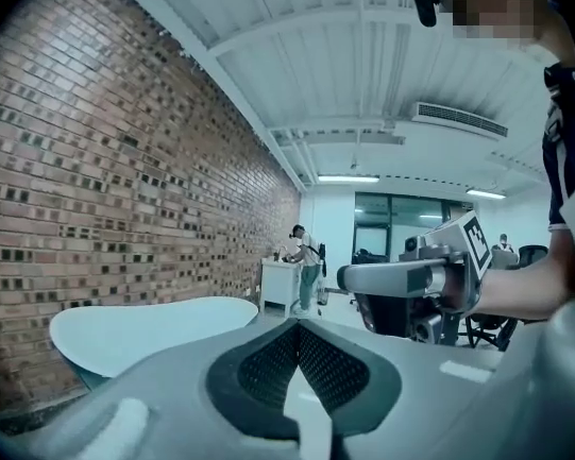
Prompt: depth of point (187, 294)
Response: Its depth is about 109.1 cm.

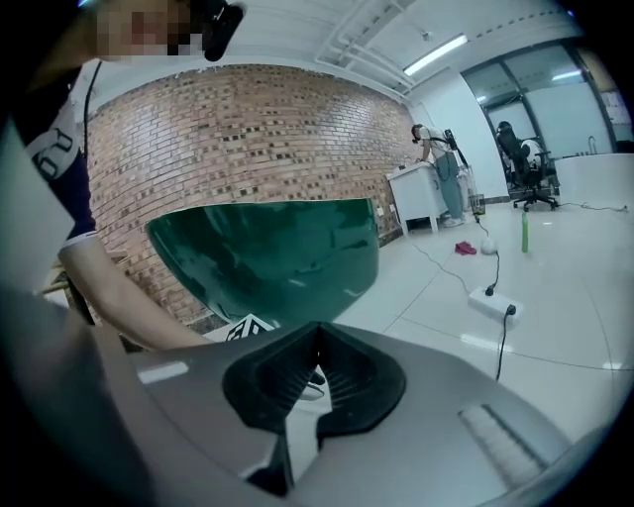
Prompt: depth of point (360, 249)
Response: Its depth is about 72.3 cm.

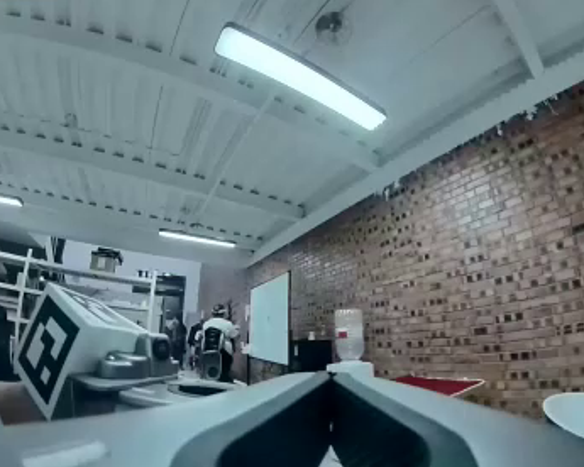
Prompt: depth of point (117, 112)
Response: Its depth is about 208.4 cm.

